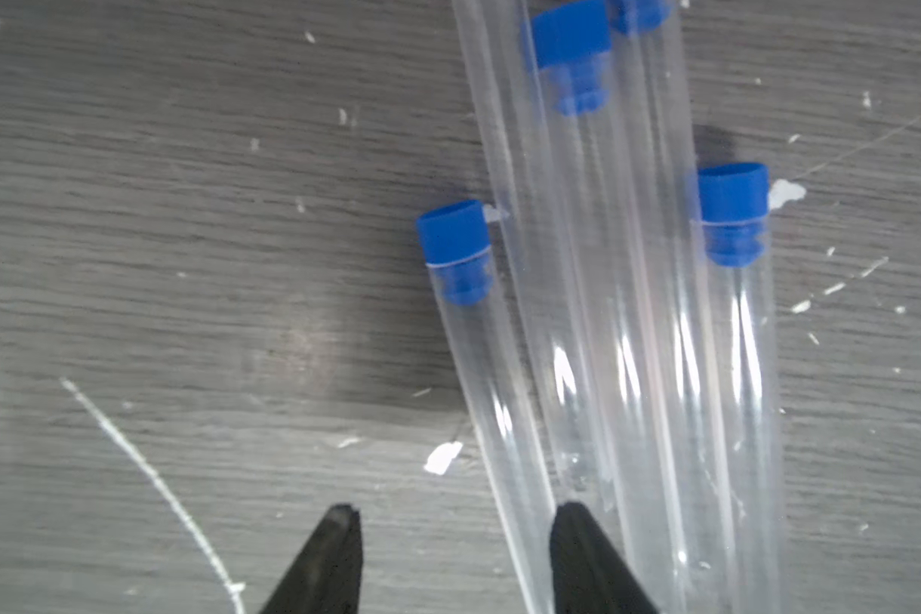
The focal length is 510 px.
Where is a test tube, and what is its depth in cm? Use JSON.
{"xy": [451, 229], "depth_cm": 11.1}
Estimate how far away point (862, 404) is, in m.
0.137
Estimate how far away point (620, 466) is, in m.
0.137
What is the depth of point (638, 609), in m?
0.068
